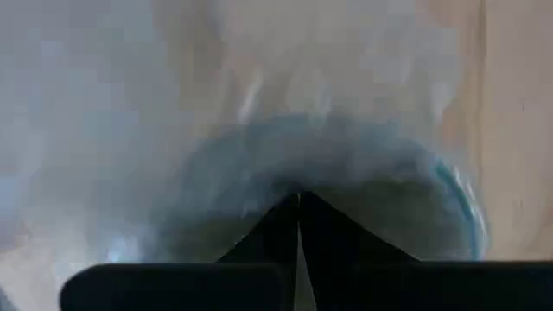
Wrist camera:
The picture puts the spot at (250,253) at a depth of 6.1 centimetres.
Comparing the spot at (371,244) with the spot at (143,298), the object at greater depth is the spot at (371,244).
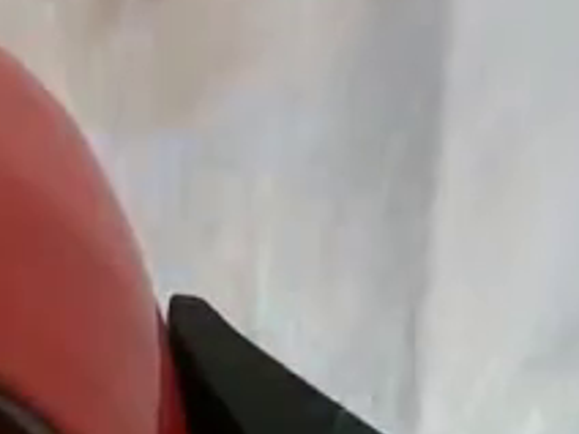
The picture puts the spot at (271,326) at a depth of 22.0 centimetres.
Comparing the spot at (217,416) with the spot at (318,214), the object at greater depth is the spot at (318,214).
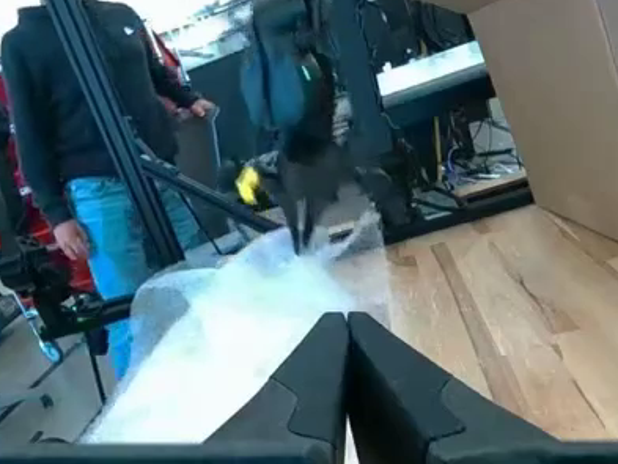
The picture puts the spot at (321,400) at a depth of 6.6 centimetres.
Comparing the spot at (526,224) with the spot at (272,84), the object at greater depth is the spot at (526,224).
